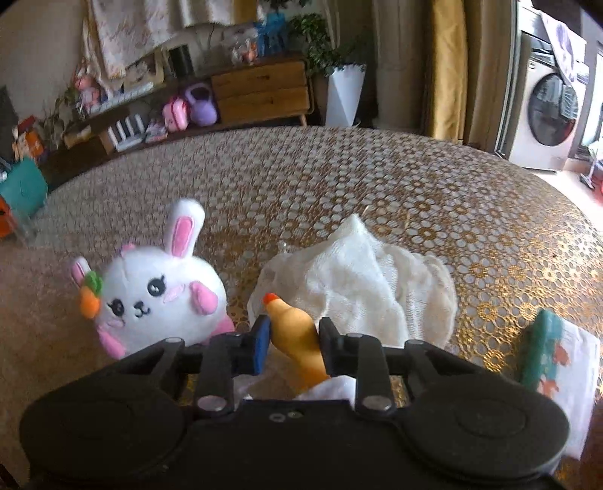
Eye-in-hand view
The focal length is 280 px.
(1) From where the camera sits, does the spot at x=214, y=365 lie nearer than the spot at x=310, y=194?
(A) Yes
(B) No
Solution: (A) Yes
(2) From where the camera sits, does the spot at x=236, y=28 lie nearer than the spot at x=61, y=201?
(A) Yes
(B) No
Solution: (B) No
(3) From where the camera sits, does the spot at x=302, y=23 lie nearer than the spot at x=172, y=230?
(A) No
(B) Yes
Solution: (A) No
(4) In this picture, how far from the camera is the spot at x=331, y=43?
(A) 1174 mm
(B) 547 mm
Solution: (A) 1174 mm
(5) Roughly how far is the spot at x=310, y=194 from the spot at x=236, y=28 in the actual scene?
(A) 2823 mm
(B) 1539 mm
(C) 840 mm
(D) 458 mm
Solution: (B) 1539 mm
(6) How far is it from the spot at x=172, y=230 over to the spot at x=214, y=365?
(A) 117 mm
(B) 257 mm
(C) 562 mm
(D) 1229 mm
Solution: (A) 117 mm
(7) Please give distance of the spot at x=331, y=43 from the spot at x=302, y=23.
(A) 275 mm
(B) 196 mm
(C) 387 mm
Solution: (B) 196 mm
